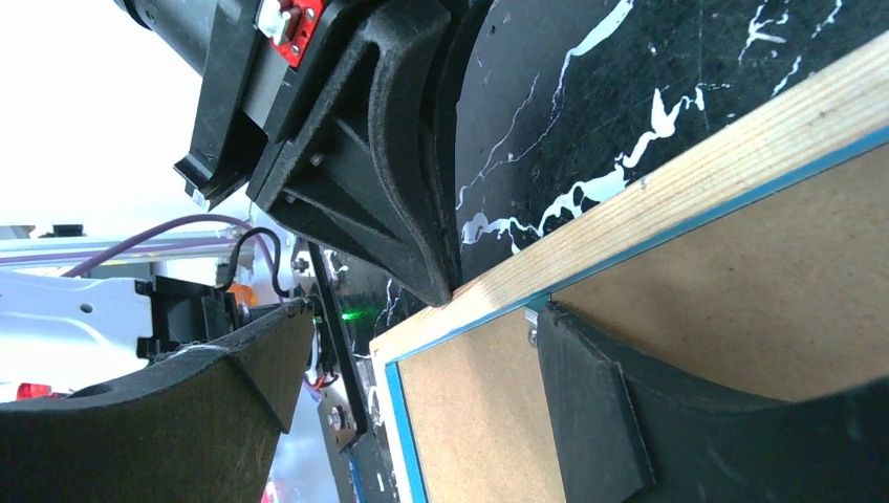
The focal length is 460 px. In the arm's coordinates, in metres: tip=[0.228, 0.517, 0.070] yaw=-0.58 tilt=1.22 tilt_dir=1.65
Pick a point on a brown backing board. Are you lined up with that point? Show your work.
Brown backing board: pixel (473, 383)
Spot straight below the gripper: (493, 302)
Offset right in the picture ≈ -0.031 m
Offset up in the picture ≈ -0.039 m
Picture right, in the arm's axes = (cos(yaw), sin(yaw)) = (cos(-0.58), sin(-0.58)) = (0.836, -0.548)
Picture up, in the arm's axes = (-sin(yaw), cos(yaw)) = (0.548, 0.836)
Move = offset right * picture right + offset up * picture up = -0.031 * (0.836, -0.548) + (-0.039) * (0.548, 0.836) = (-0.047, -0.016) m
New position = tip + move = (0.228, 0.517) + (-0.047, -0.016) = (0.181, 0.501) m
Length of the move = sqrt((-0.047)^2 + (-0.016)^2) = 0.050 m
Lined up (within 0.02 m)? 0.050 >= 0.02, so no
